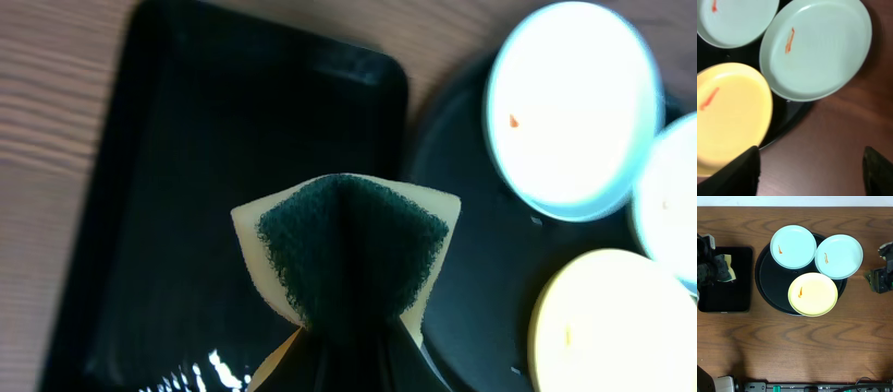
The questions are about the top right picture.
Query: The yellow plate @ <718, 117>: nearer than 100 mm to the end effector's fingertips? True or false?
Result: False
